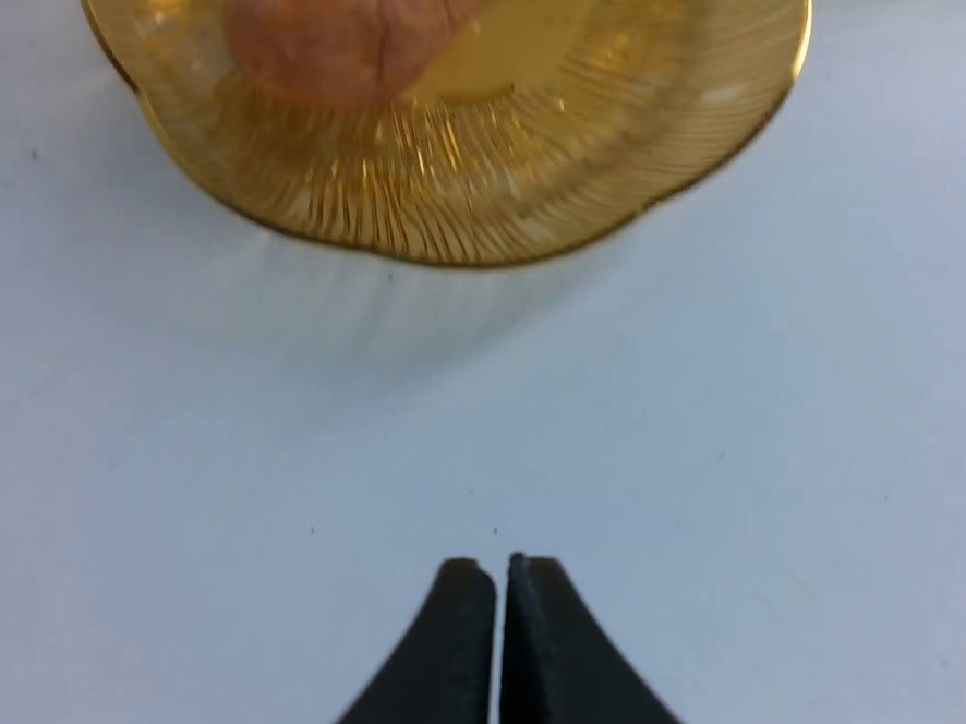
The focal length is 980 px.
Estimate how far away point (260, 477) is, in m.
0.36
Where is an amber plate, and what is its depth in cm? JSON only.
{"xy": [473, 201], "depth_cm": 36.3}
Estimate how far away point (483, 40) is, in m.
0.37
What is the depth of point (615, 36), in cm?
37.1
